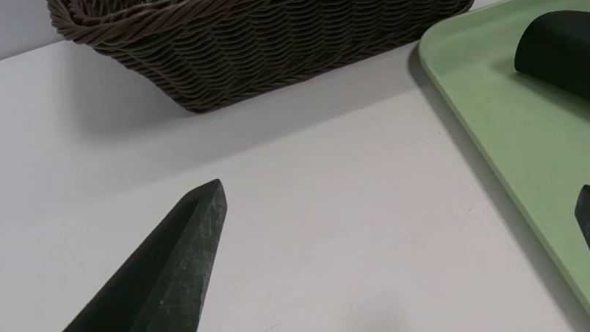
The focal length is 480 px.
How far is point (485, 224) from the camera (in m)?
0.263
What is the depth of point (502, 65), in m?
0.330
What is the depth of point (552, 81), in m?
0.303
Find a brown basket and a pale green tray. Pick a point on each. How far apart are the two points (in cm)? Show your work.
Brown basket: pixel (231, 20), depth ≈ 27.0 cm
Pale green tray: pixel (558, 145), depth ≈ 28.5 cm
Offset across the image ≈ 20.5 cm
Depth offset = 28.5 - 27.0 = 1.5 cm
Straight-line distance = √(offset across the image² + depth offset²) = √(20.5² + 1.5²) = 20.6 cm
